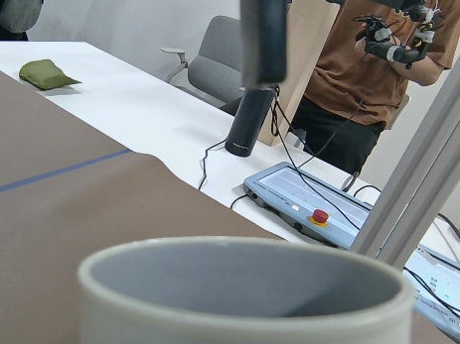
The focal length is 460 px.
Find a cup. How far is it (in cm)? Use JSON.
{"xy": [205, 322], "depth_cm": 9.4}
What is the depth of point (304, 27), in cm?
115.0
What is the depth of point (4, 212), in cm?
52.1
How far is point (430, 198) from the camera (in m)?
0.501
